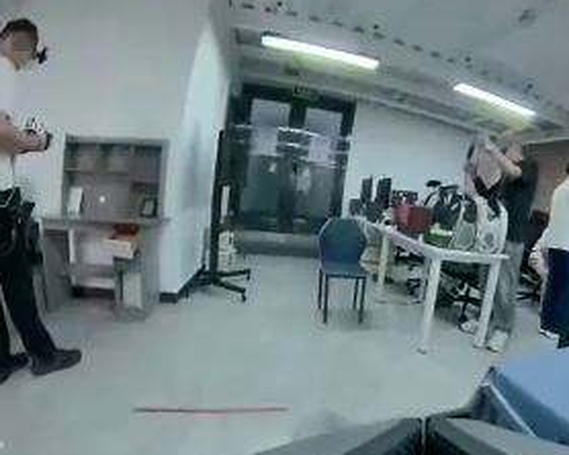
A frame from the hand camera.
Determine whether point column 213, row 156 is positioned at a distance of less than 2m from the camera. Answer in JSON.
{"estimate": false}
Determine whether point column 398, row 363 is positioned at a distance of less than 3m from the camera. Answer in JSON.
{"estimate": true}
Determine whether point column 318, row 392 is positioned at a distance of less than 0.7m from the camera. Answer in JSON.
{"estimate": false}
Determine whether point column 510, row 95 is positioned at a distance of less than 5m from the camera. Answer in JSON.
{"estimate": true}
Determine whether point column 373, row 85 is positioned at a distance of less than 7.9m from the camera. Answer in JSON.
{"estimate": true}
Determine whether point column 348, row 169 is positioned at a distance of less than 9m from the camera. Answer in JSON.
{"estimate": true}
